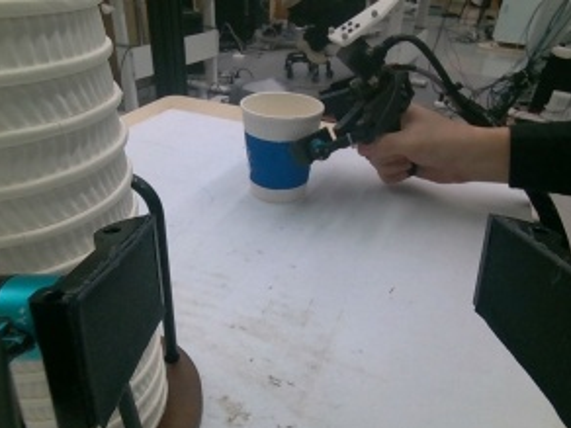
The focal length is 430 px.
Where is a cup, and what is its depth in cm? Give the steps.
Pixel: (270, 104)
Endpoints: (282, 92), (282, 202)
Size in the image = 202 - 92 = 110 px
Real size ≈ 11.1 cm
Depth = focal length · real size / size in the image = 430 · 11.1 / 110 = 43.4 cm
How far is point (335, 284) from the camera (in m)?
0.331
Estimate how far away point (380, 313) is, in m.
0.307
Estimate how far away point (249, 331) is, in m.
0.287
